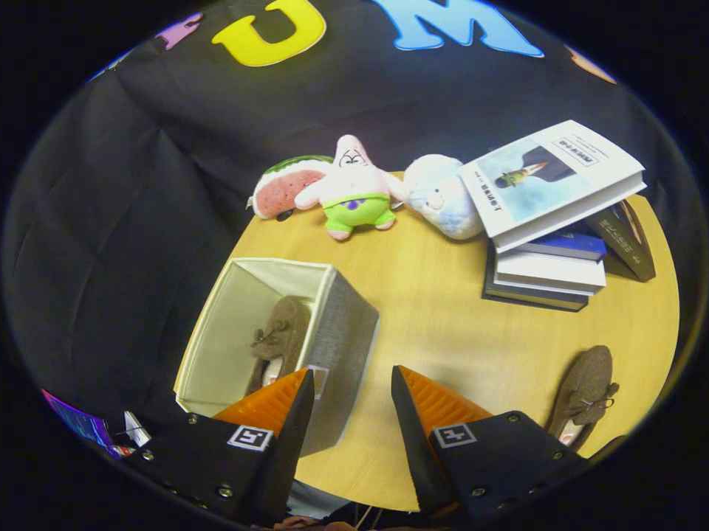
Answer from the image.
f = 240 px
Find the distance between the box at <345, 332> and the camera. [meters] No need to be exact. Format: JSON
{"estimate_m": 0.27}
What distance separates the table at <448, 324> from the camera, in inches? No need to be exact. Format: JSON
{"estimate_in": 13}
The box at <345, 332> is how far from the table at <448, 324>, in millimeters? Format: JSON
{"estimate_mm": 162}
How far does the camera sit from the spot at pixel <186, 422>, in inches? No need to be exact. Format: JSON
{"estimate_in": 2}
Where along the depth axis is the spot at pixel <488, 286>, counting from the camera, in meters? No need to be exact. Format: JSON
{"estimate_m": 0.30}
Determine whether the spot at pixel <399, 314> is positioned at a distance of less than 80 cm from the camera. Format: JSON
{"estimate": true}
